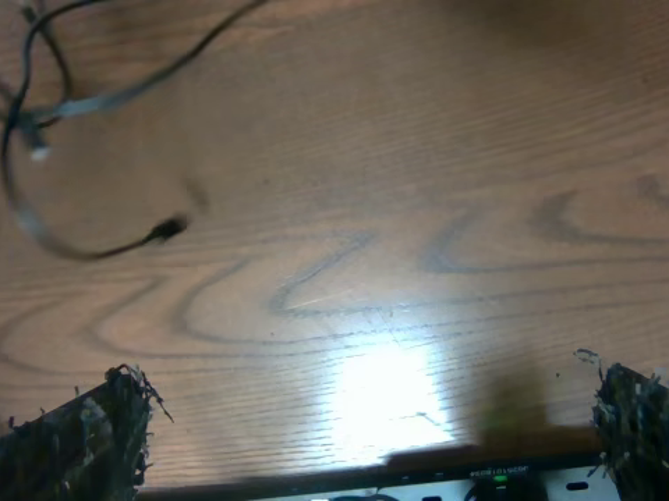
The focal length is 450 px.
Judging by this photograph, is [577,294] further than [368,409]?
No

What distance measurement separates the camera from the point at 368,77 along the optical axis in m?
0.363

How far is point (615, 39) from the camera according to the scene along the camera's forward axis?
1.044 feet

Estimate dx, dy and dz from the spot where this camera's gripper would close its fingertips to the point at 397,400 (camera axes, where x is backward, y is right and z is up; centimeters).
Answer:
(-28.7, 4.9, -9.3)

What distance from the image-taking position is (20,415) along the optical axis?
474mm

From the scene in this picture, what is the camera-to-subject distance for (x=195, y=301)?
417 mm

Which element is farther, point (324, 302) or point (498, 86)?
point (324, 302)

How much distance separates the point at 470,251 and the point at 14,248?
43.2 centimetres

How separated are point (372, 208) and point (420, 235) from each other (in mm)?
45

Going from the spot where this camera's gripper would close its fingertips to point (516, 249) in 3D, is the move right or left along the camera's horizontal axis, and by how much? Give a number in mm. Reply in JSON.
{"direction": "right", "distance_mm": 138}

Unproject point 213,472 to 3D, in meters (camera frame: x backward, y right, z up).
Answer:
(-0.429, -0.112, -0.208)

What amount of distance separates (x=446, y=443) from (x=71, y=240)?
0.389 meters

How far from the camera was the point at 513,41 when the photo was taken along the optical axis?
335 millimetres

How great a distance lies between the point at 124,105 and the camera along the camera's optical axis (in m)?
0.414

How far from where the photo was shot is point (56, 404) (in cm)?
46.3

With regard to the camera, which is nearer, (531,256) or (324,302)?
(531,256)

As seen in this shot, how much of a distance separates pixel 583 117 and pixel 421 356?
22.6 centimetres

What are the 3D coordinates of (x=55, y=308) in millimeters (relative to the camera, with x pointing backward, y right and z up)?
(-452, -270, -56)

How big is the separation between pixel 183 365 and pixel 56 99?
0.895ft

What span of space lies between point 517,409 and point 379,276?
6.15 inches

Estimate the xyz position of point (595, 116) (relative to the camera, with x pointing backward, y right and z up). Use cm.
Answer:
(-32.6, 19.6, 10.1)

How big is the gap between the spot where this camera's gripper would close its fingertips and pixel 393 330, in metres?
0.288

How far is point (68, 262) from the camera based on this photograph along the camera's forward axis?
0.443 metres

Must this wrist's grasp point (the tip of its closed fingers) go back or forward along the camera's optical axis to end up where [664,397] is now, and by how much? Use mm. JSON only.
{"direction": "back", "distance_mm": 18}

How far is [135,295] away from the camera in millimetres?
430
